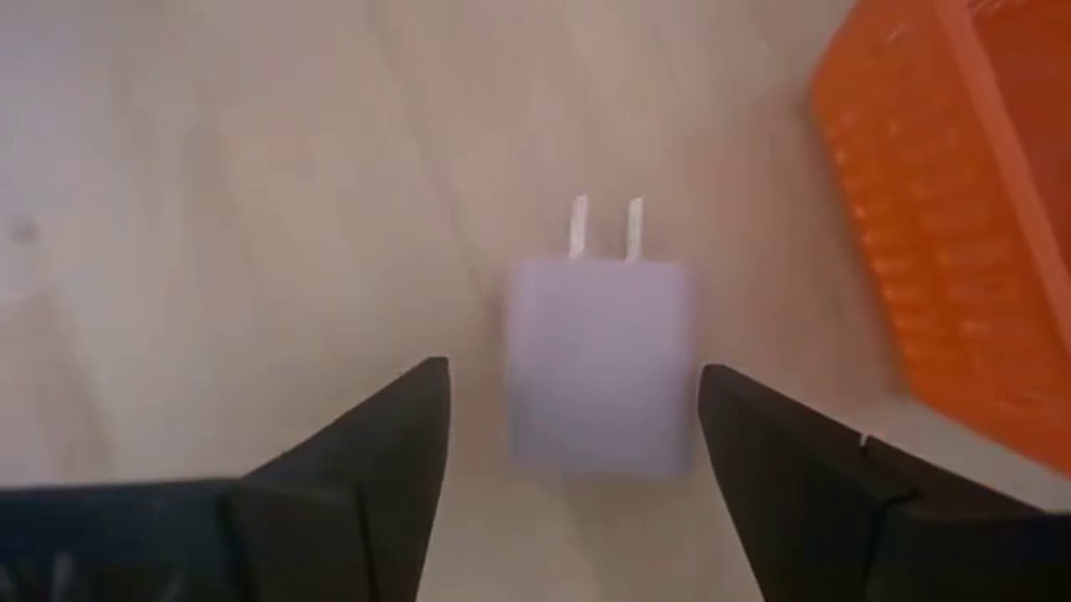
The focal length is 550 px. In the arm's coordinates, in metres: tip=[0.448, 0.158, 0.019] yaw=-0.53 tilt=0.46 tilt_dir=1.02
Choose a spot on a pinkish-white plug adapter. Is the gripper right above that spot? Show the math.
Pinkish-white plug adapter: pixel (603, 358)
Where the gripper would land: (585, 392)
Error right in the image ≈ 0.003 m
Error up in the image ≈ 0.006 m
Image right, in the arm's axes = (cos(yaw), sin(yaw)) = (cos(-0.53), sin(-0.53)) = (0.863, -0.506)
Image up, in the arm's axes = (-sin(yaw), cos(yaw)) = (0.506, 0.863)
Move = error right · image right + error up · image up = 0.003 · (0.863, -0.506) + 0.006 · (0.506, 0.863) = (0.006, 0.004) m
Target = tip + move = (0.448, 0.158) + (0.006, 0.004) = (0.454, 0.162) m
Length of the move = √(0.006² + 0.004²) = 0.007 m
Lined up (within 0.02 m)? 0.007 < 0.02, so yes
